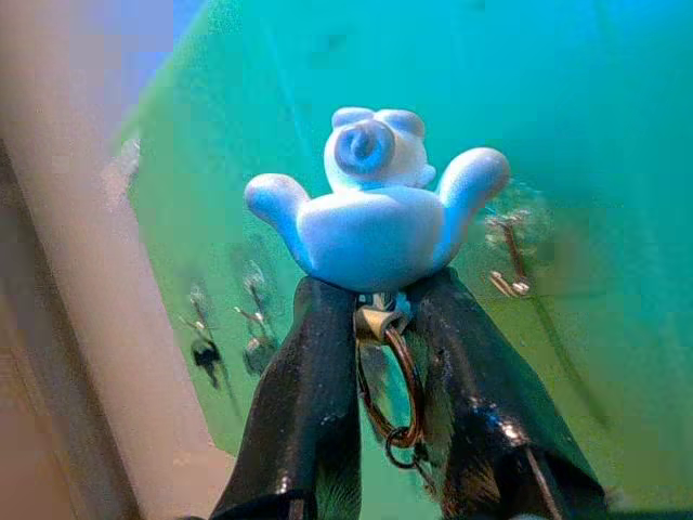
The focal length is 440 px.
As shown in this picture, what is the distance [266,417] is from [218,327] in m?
0.291

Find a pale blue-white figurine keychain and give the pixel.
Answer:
[375, 217]

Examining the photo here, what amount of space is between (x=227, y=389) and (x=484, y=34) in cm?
31.8

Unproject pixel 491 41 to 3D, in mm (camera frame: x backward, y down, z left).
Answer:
(-128, -63, -42)

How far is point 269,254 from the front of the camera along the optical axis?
254mm

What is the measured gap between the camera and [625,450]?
0.431 feet

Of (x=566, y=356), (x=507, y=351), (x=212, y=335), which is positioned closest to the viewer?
(x=507, y=351)

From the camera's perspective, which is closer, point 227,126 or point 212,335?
point 227,126

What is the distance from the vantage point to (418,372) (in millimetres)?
83

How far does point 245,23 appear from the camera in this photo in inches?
8.52

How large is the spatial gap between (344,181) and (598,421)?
11.3 cm

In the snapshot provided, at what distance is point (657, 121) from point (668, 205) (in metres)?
0.021

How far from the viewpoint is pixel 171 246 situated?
1.225 feet

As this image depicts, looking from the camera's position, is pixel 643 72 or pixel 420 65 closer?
pixel 643 72

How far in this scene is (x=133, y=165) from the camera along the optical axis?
38.4cm

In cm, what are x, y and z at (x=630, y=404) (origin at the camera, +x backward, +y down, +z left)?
(-12.7, 4.4, -8.2)

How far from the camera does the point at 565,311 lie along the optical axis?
0.441ft

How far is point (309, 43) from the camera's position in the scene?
0.187m
